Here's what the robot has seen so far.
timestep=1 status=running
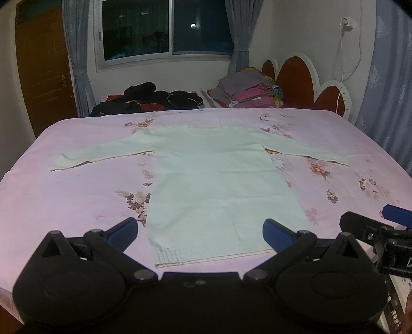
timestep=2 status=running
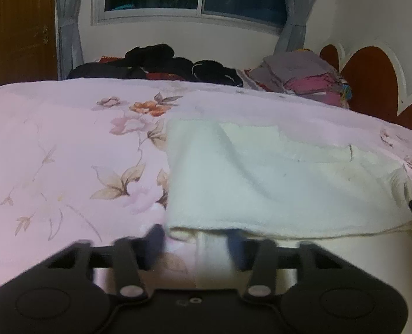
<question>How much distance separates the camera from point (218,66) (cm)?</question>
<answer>109 cm</answer>
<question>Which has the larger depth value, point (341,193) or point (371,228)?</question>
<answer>point (341,193)</answer>
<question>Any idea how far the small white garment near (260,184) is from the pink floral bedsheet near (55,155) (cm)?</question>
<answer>22 cm</answer>
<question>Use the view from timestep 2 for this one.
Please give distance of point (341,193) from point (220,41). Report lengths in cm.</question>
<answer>173 cm</answer>
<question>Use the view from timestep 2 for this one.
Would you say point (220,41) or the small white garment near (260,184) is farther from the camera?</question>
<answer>point (220,41)</answer>
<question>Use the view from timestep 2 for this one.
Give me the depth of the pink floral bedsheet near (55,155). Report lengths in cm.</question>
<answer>20 cm</answer>
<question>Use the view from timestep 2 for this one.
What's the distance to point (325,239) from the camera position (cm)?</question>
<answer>16 cm</answer>
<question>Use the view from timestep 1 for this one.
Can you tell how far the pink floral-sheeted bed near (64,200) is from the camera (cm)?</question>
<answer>40 cm</answer>
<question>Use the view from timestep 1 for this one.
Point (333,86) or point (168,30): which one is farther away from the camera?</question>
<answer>point (168,30)</answer>
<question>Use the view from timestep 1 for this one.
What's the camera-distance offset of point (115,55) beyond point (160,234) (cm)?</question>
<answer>138 cm</answer>
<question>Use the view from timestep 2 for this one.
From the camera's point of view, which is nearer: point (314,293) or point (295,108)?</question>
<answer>point (314,293)</answer>
